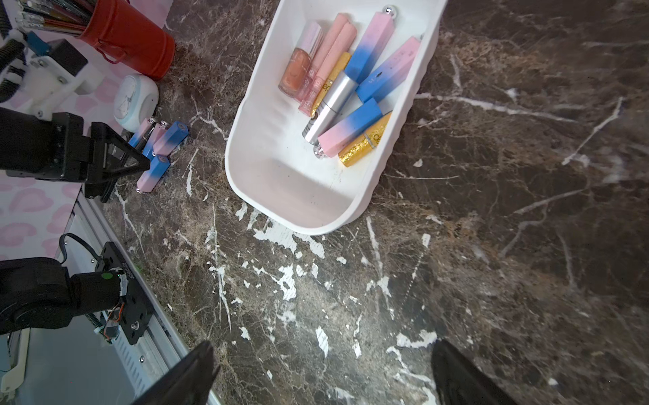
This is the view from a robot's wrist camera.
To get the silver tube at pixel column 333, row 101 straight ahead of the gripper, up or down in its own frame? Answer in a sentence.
In the tool frame, pointing straight at the silver tube at pixel column 333, row 101 requires the gripper to move up.

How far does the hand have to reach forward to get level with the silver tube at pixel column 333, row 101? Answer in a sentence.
The silver tube at pixel column 333, row 101 lies ahead of the gripper tips, along the gripper axis, by 19.2 cm.

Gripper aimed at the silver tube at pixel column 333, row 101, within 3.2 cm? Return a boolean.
False

